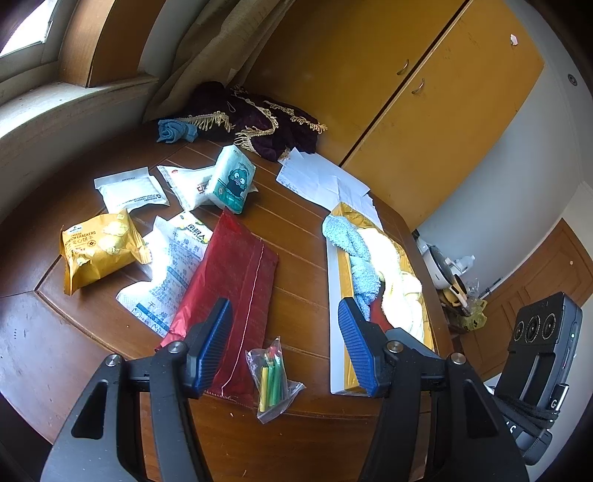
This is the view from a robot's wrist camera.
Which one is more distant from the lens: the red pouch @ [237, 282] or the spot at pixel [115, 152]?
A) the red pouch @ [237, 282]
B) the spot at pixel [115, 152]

B)

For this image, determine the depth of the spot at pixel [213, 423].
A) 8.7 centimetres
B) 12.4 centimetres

B)

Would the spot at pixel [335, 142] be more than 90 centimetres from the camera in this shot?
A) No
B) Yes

A)

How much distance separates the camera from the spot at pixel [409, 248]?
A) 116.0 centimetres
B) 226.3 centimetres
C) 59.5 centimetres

C)

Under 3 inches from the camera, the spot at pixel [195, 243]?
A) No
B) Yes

A)

